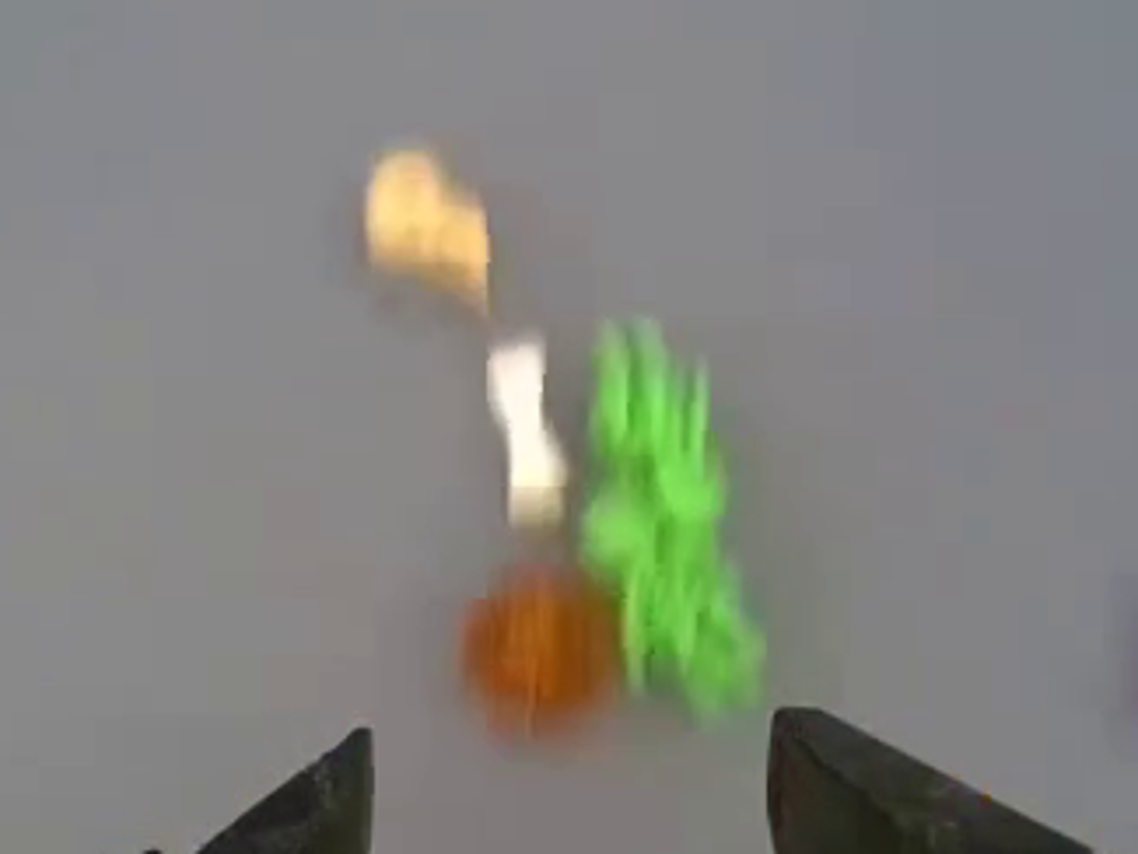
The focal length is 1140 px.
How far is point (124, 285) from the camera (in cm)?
19.4
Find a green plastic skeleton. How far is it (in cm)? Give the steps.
Position in the image: (653, 554)
Opposite edges: (581, 534), (721, 504)
Size in pixels = sqrt((721 - 581)**2 + (534 - 504)**2) = 143 px
True size ~ 2.2 cm
Depth = focal length * true size / size in pixels = 1140 * 2.2 / 143 = 17.5 cm
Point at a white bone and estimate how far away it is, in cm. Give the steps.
Position in the image: (519, 358)
Opposite edges: (513, 342), (542, 522)
Size in pixels = sqrt((542 - 513)**2 + (522 - 342)**2) = 182 px
True size ~ 3.0 cm
Depth = focal length * true size / size in pixels = 1140 * 3.0 / 182 = 18.8 cm
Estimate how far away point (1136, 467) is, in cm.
18.3
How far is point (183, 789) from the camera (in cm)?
17.1
